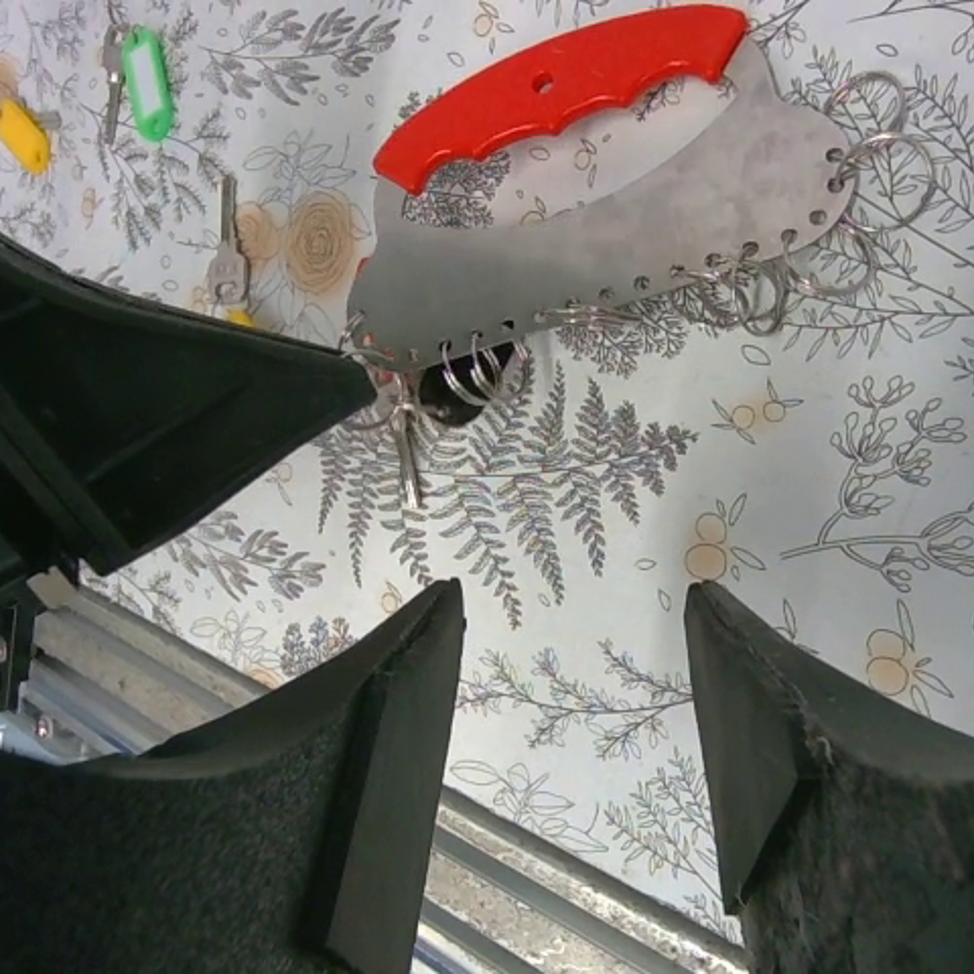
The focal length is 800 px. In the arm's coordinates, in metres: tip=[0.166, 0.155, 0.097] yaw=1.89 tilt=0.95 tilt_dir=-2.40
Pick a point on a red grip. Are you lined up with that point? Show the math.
Red grip: at (601, 65)
Spot straight below the gripper: (739, 549)
Offset right in the image ≈ -0.036 m
Offset up in the image ≈ 0.142 m
Image right, in the arm's axes = (cos(yaw), sin(yaw)) = (cos(1.89), sin(1.89)) = (-0.314, 0.949)
Image up, in the arm's axes = (-sin(yaw), cos(yaw)) = (-0.949, -0.314)
Move = offset right × image right + offset up × image up = -0.036 × (-0.314, 0.949) + 0.142 × (-0.949, -0.314) = (-0.123, -0.079) m
Goal = tip + move = (0.166, 0.155) + (-0.123, -0.079) = (0.043, 0.076) m
Length of the move = √((-0.123)² + (-0.079)²) = 0.146 m
Lined up (within 0.02 m)? 0.146 ≥ 0.02, so no
